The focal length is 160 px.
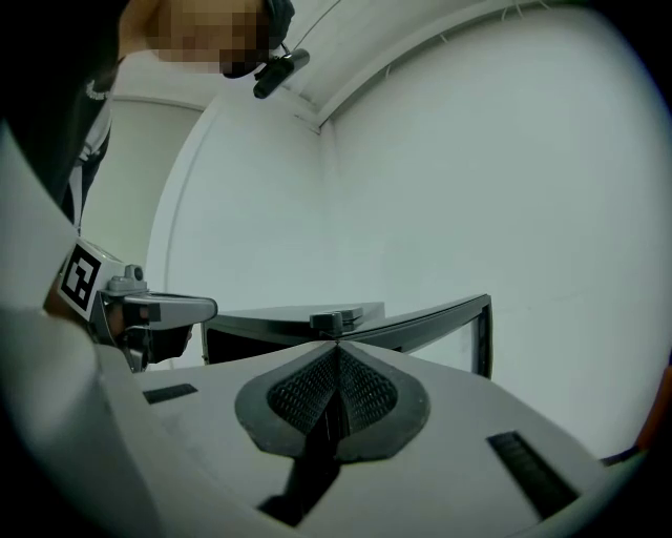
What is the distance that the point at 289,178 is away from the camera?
1.010 meters

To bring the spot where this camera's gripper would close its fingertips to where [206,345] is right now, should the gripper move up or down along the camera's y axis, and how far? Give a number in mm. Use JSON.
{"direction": "down", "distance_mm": 114}

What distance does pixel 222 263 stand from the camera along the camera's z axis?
2.173 ft

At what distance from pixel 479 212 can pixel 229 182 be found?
125.6 centimetres

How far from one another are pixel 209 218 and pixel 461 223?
1187 millimetres

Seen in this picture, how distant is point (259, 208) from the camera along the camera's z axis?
0.836 metres

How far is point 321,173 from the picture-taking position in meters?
1.239

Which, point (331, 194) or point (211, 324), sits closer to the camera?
point (211, 324)

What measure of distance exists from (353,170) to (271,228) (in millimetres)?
706

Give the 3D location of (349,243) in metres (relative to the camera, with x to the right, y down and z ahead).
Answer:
(0.077, -0.161, 1.032)

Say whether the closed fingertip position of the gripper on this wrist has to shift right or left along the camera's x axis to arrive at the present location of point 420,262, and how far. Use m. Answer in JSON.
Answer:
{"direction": "right", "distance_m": 0.410}

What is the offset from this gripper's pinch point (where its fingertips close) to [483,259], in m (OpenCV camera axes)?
(0.612, -0.089, 0.412)

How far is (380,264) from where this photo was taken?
0.870 metres

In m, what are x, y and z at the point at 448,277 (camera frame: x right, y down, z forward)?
(0.497, 0.046, 0.621)

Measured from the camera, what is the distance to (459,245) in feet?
1.943

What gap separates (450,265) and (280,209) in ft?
3.212

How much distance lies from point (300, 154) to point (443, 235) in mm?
1207

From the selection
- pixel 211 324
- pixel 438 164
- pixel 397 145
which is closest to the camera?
pixel 211 324

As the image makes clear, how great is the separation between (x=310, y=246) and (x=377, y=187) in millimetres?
570

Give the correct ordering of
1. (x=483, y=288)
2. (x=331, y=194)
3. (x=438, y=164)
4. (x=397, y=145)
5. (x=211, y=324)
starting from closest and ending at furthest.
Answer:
(x=211, y=324) < (x=483, y=288) < (x=438, y=164) < (x=397, y=145) < (x=331, y=194)

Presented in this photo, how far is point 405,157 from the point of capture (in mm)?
767

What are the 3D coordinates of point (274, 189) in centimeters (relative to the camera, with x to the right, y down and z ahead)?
(-40.4, -50.2, 92.2)

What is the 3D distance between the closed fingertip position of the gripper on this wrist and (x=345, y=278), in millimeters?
909

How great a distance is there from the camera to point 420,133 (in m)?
0.688

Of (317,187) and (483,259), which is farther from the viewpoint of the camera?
(317,187)

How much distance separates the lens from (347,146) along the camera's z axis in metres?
1.093

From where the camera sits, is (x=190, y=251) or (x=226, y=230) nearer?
(x=190, y=251)
